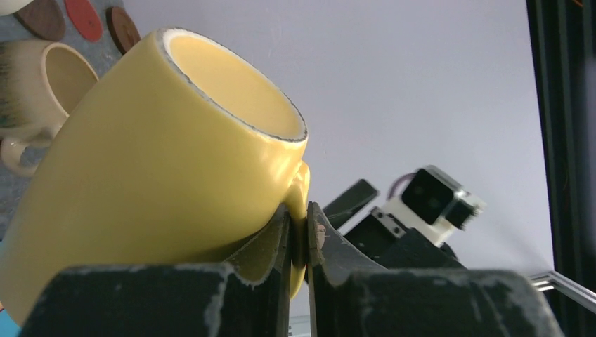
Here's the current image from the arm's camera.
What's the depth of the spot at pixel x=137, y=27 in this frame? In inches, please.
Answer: 27.2 in from the camera.
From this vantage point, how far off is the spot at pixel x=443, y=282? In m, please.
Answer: The camera is 0.033 m from the spot at pixel x=443, y=282.
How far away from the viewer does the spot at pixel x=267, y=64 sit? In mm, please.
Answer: 719 mm from the camera.
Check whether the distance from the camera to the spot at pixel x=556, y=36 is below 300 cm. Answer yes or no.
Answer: yes
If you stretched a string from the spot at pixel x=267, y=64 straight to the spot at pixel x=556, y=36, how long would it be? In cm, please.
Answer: 218.3 cm or so.
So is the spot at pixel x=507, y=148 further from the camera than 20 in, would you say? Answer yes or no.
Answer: yes
